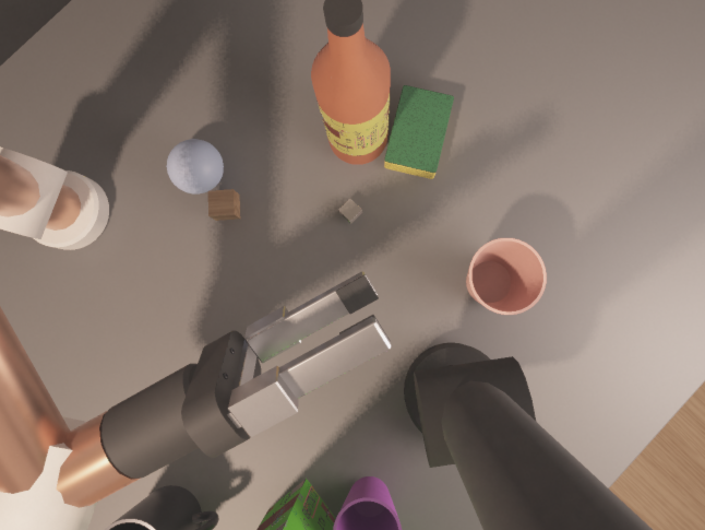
- the spot at pixel 463,129 depth (centimeters): 71
- the block near 350,210 depth from viewpoint (centimeters): 69
- spatial distance the cup near 506,277 to the cube near 224,204 (centimeters): 36
- 3D dist the block near 350,210 to the sponge near 418,131 (centimeters): 13
- distance from camera to the cube near 224,204 (centimeters): 68
